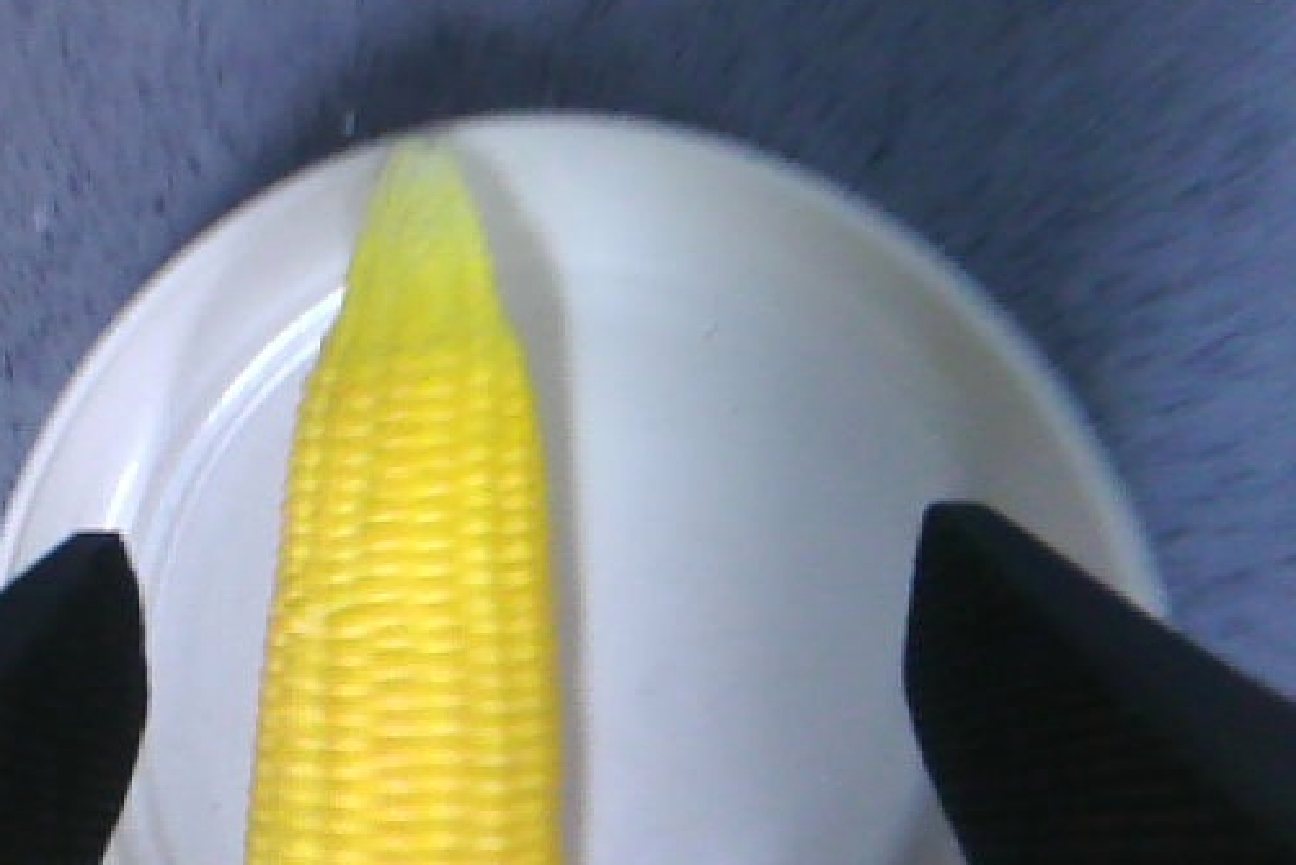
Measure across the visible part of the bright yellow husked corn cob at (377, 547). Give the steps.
Real size ≈ 4.1 cm
Edges: (285, 547), (546, 547)
Size in the image = 546 − 285 = 261 px
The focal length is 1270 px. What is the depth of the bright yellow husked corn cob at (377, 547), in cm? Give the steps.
Distance = focal length × real size ÷ size in the image = 1270 × 4.1 ÷ 261 = 20.0 cm
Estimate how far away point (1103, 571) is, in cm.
19.1
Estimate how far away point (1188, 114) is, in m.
0.219
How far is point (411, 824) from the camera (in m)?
0.182
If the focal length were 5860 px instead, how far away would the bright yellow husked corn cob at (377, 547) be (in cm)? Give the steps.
Distance = focal length × real size ÷ size in the image = 5860 × 4.1 ÷ 261 = 92.1 cm
